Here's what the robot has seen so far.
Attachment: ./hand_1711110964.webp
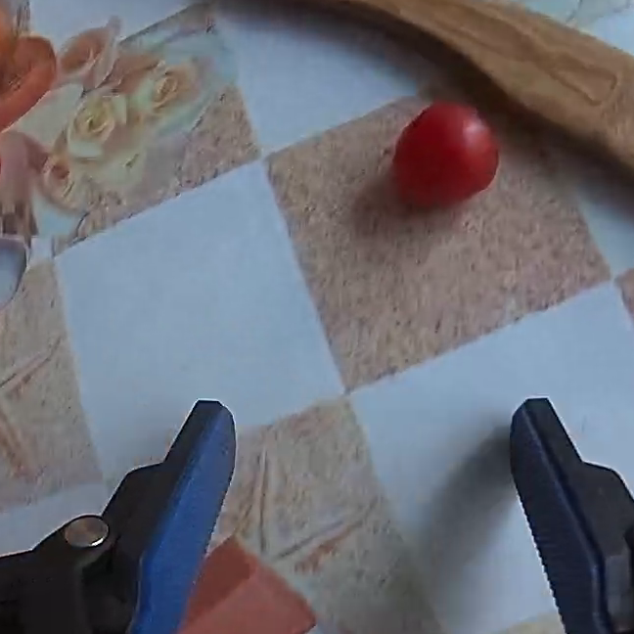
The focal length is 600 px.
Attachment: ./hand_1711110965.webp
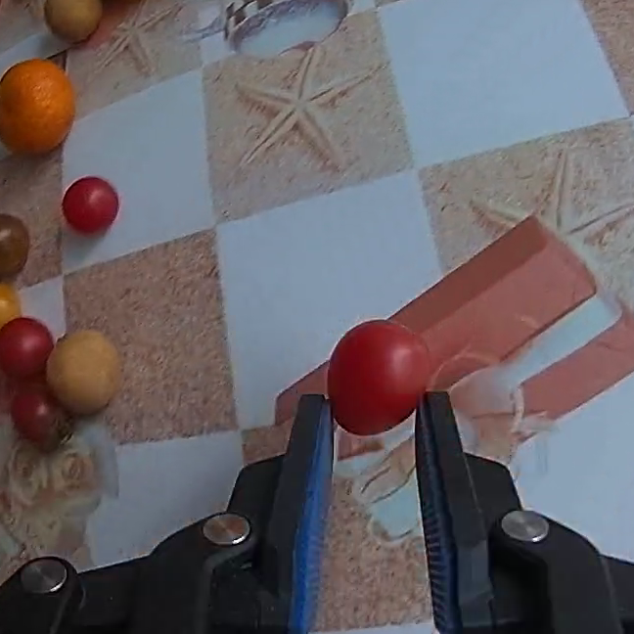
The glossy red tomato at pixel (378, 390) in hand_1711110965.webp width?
20 mm
